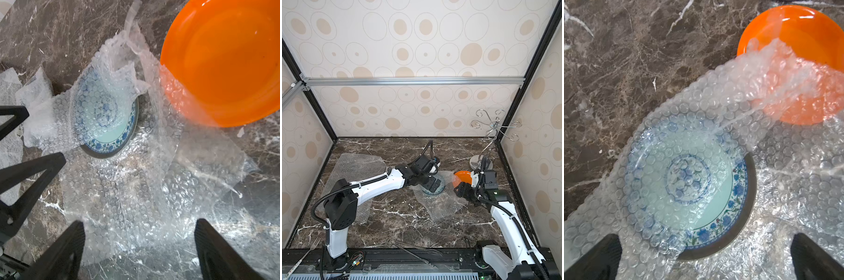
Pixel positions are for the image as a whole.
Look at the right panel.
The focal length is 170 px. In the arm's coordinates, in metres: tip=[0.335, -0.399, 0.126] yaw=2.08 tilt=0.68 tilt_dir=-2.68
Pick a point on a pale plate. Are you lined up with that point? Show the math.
Pale plate: at (717, 205)
Where the gripper would land if lowered straight down: (701, 213)
Gap right in the picture ~ 0.017 m
Gap up in the picture ~ 0.008 m
Picture right, in the arm's axes = (cos(yaw), sin(yaw)) = (cos(2.08), sin(2.08)) = (-0.487, 0.873)
Picture up, in the arm's axes = (-sin(yaw), cos(yaw)) = (-0.873, -0.487)
Move = gap right * picture right + gap up * picture up = 0.017 * (-0.487, 0.873) + 0.008 * (-0.873, -0.487) = (-0.015, 0.011) m
Target = tip + move = (0.335, -0.399) + (-0.015, 0.011) = (0.320, -0.388) m
Distance to move = sqrt((-0.015)**2 + 0.011**2) = 0.019 m
Lined up (within 0.02 m)? 0.019 < 0.02, so yes
